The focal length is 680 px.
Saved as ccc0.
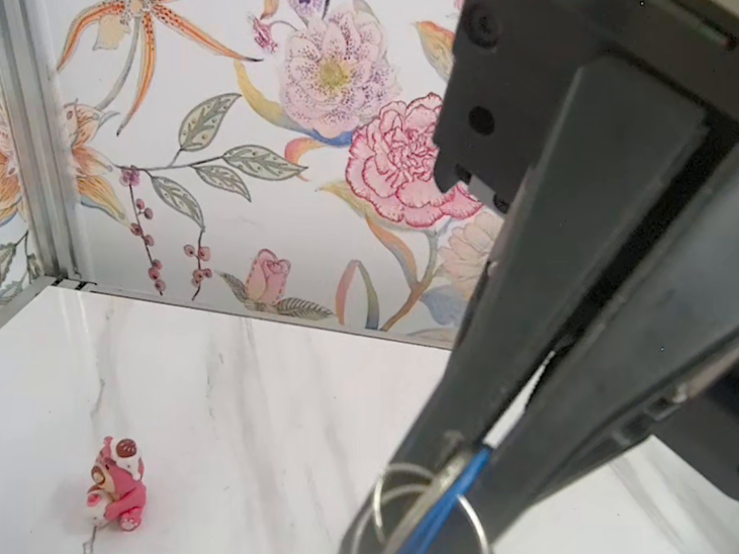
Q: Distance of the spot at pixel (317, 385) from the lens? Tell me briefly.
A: I'd estimate 63.0cm.
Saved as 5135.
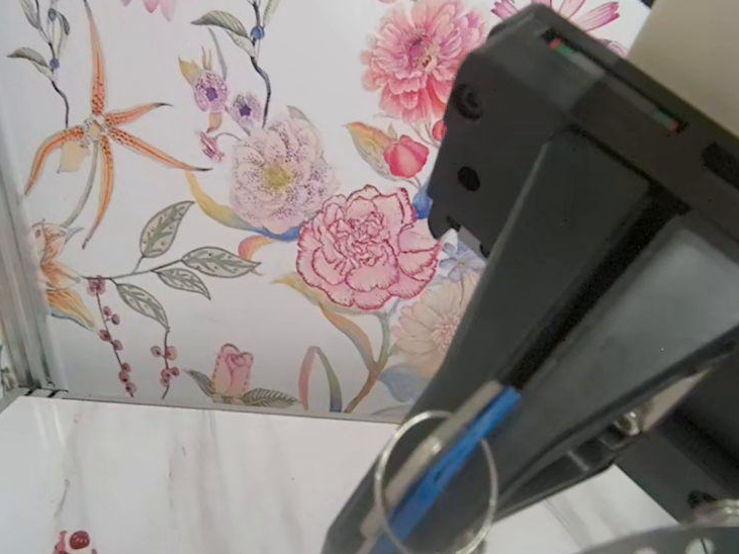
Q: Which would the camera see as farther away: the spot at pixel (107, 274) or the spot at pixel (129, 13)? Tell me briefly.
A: The farther one is the spot at pixel (107, 274).
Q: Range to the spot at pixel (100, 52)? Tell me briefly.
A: It's 70.5cm away.
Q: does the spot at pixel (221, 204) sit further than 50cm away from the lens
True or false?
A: True
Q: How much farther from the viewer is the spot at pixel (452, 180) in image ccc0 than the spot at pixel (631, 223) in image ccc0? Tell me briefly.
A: 7.0cm behind.
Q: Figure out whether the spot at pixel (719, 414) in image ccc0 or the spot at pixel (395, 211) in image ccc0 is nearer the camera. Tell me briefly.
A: Going with the spot at pixel (719, 414) in image ccc0.
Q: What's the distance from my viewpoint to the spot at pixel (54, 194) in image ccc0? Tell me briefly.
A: Maybe 77.6cm.
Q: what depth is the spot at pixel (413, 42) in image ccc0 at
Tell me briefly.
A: Maybe 64.0cm.
